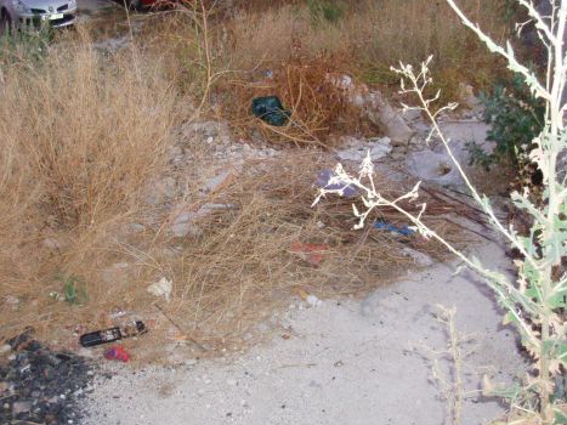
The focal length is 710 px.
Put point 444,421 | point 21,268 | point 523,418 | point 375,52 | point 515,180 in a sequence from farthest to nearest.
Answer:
1. point 375,52
2. point 515,180
3. point 21,268
4. point 444,421
5. point 523,418

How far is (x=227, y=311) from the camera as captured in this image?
435 centimetres

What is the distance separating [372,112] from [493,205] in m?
1.98

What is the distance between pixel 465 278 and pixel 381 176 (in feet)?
4.08

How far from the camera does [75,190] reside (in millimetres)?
4900

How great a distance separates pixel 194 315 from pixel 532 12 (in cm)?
265

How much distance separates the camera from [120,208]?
4.94m

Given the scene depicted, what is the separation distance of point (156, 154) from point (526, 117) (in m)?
2.77

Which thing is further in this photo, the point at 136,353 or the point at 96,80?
the point at 96,80

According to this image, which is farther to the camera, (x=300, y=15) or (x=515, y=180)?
(x=300, y=15)

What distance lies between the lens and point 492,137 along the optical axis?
5.45 meters

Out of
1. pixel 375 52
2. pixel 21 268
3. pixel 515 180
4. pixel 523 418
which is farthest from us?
pixel 375 52

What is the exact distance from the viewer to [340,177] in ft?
8.88

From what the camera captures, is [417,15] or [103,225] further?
[417,15]

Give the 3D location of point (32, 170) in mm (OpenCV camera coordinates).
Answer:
(-1748, -291, 4890)

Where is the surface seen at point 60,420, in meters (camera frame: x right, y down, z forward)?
(-1.13, 1.05, 3.62)

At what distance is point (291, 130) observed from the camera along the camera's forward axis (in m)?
6.61

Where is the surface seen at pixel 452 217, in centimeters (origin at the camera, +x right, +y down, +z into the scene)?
(123, 4, 521)

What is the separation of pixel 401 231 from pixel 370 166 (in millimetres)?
2382

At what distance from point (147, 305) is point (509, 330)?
86.0 inches

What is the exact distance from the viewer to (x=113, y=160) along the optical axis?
501 centimetres

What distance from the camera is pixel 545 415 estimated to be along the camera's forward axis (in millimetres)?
2872

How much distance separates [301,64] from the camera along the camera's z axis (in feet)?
22.5
